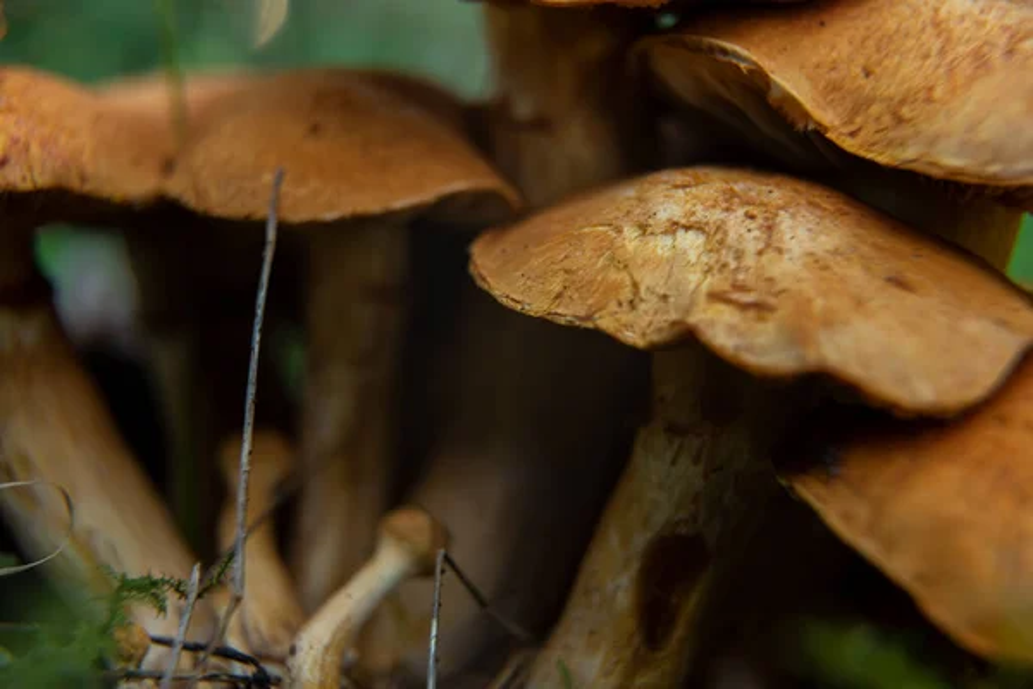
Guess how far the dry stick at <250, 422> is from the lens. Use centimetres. ~15.7 cm.
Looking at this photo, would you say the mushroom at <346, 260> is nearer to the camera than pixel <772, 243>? No.
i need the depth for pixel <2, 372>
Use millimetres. ~186 mm.
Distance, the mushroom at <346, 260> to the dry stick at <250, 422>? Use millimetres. ~52 mm.
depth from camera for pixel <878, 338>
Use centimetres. ~13.2 cm.
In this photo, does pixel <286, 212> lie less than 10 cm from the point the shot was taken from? No.
